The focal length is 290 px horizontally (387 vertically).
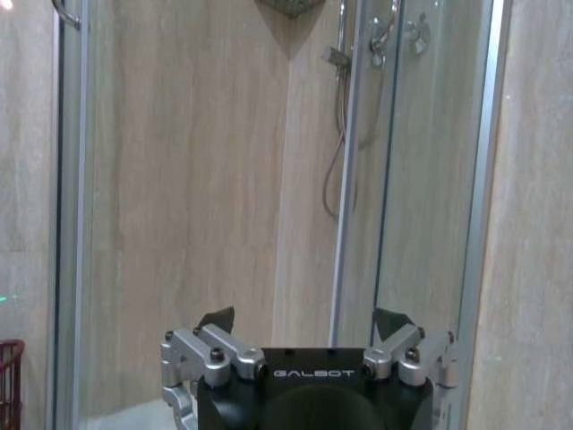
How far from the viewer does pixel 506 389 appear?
0.679 m

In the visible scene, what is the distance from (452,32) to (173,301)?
3.844 feet

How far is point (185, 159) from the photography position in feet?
3.755

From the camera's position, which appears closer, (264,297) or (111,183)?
(111,183)

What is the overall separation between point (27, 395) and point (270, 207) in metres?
0.987

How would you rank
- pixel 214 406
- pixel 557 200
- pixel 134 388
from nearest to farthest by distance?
pixel 214 406 → pixel 557 200 → pixel 134 388

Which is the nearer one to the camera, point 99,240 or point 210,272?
point 99,240

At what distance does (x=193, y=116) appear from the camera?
3.775ft

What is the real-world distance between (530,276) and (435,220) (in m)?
0.236

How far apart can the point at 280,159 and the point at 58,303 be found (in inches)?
38.18

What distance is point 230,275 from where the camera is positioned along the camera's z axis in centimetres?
129.7

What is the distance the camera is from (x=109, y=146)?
3.228ft

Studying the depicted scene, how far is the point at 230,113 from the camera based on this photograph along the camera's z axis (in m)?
1.241

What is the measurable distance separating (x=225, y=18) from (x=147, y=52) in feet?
1.107

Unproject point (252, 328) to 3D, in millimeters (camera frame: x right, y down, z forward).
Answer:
(-172, 393, 1377)

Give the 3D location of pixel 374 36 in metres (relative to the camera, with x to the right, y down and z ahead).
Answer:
(0.151, -0.237, 0.504)

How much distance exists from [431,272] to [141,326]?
1.017 meters

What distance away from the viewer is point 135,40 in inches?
39.74

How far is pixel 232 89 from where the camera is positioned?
123.8cm

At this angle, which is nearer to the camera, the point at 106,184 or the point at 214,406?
the point at 214,406

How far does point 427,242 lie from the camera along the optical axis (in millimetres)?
840

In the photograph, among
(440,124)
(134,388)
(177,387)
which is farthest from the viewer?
(134,388)

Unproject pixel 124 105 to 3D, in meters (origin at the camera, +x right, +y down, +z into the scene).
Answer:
(-0.568, -0.292, 1.002)
